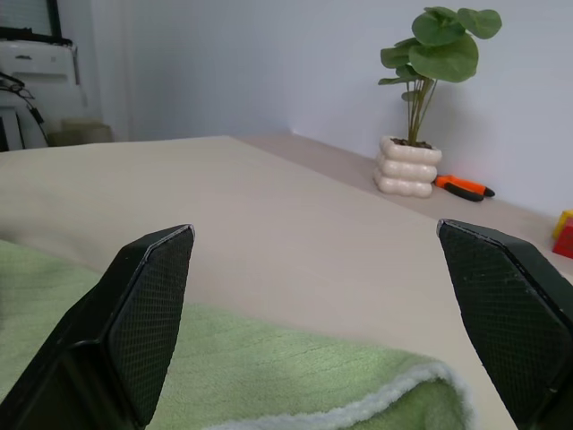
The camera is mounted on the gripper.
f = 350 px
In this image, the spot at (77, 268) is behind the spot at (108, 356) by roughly 0.215 m.
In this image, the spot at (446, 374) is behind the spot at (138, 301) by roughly 0.099 m.
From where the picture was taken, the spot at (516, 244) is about 0.076 m away.
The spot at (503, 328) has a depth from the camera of 0.072 m.
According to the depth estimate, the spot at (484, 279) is 0.079 m from the camera.
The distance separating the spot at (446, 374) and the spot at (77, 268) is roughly 0.262 m.
